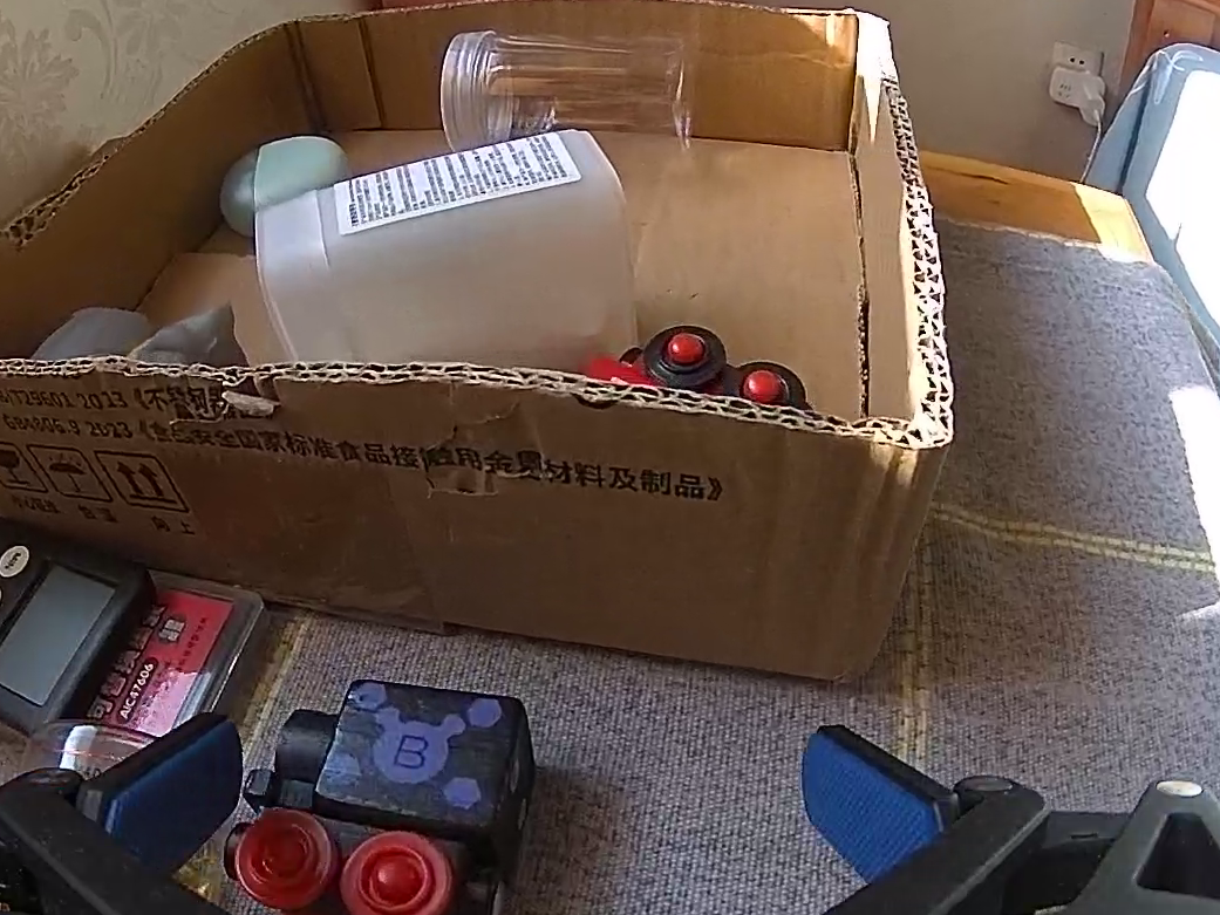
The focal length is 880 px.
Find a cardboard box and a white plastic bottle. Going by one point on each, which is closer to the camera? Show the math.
Cardboard box: pixel (557, 506), depth ≈ 15.7 cm
White plastic bottle: pixel (498, 252), depth ≈ 18.5 cm
Depths: 15.7 < 18.5
Closer to the camera: cardboard box
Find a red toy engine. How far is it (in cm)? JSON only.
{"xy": [388, 824], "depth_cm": 15.3}
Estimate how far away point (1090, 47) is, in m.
0.998
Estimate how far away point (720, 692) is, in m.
0.189
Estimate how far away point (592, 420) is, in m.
0.139
